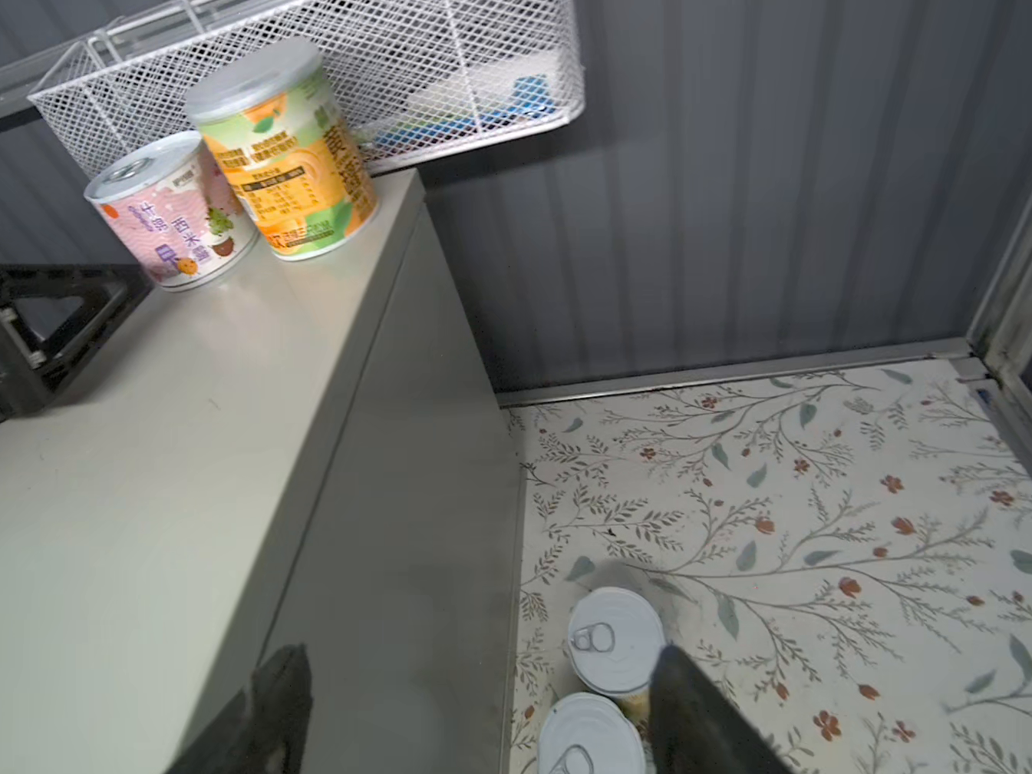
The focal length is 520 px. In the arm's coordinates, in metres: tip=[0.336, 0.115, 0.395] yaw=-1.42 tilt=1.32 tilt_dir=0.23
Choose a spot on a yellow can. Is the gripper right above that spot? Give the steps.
Yellow can: pixel (263, 106)
Where the gripper would land: below the picture
Error right in the picture ≈ -0.093 m
Error up in the picture ≈ 0.236 m
Picture right, in the arm's axes = (cos(yaw), sin(yaw)) = (cos(-1.42), sin(-1.42)) = (0.150, -0.989)
Picture up, in the arm's axes = (-sin(yaw), cos(yaw)) = (0.989, 0.150)
Move = error right · picture right + error up · picture up = -0.093 · (0.150, -0.989) + 0.236 · (0.989, 0.150) = (0.219, 0.127) m
Goal = tip + move = (0.336, 0.115) + (0.219, 0.127) = (0.555, 0.242) m
Length of the move = √(0.219² + 0.127²) = 0.253 m
Lined up (within 0.02 m)? 0.253 ≥ 0.02, so no
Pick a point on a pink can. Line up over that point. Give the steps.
Pink can: pixel (161, 195)
Where the gripper would land: below the picture
Error right in the picture ≈ -0.177 m
Error up in the picture ≈ 0.248 m
Picture right, in the arm's axes = (cos(yaw), sin(yaw)) = (cos(-1.42), sin(-1.42)) = (0.150, -0.989)
Picture up, in the arm's axes = (-sin(yaw), cos(yaw)) = (0.989, 0.150)
Move = error right · picture right + error up · picture up = -0.177 · (0.150, -0.989) + 0.248 · (0.989, 0.150) = (0.219, 0.212) m
Goal = tip + move = (0.336, 0.115) + (0.219, 0.212) = (0.555, 0.327) m
Length of the move = √(0.219² + 0.212²) = 0.305 m
Lined up already (within 0.02 m)? 0.305 ≥ 0.02, so no
